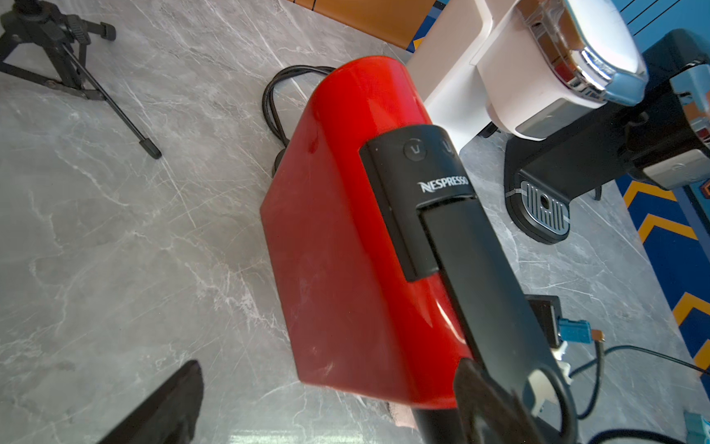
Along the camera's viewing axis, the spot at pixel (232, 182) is 31 cm out.
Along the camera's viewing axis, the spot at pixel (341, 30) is 49 cm out.
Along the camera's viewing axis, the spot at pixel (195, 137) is 31 cm out.
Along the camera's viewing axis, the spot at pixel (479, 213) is 15 cm out.
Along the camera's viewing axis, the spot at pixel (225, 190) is 30 cm out.
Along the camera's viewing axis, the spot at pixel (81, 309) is 21 cm out.
